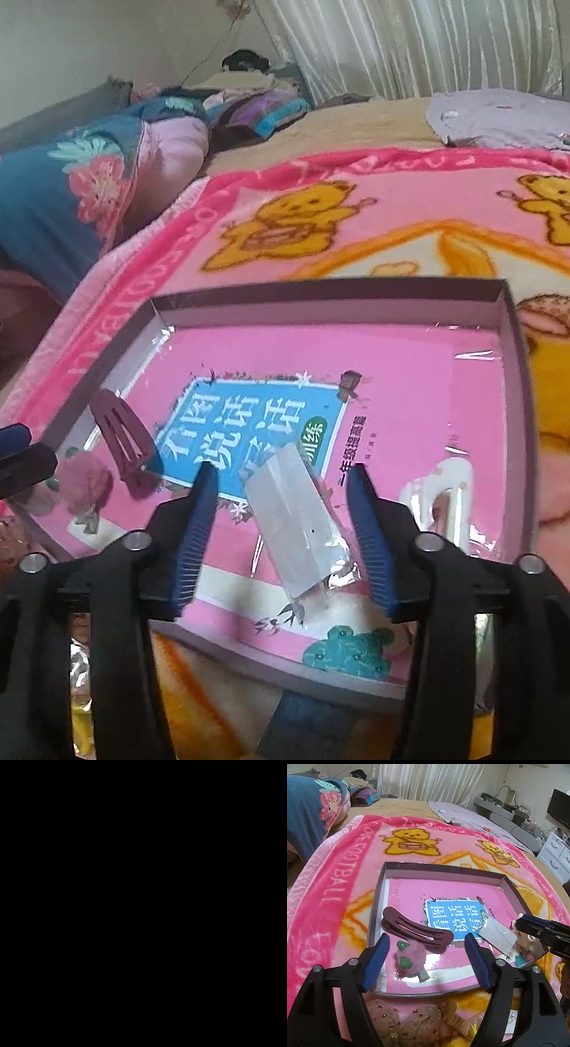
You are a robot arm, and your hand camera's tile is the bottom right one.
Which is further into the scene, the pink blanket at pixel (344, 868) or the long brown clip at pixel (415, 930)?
The pink blanket
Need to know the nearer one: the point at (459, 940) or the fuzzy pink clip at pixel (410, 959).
The fuzzy pink clip at pixel (410, 959)
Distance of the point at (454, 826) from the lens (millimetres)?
Approximately 565 millimetres
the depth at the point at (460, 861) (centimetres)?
Approximately 36.6 centimetres
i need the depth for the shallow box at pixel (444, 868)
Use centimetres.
Approximately 27.5 centimetres
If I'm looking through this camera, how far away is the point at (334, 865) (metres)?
Approximately 0.259 metres
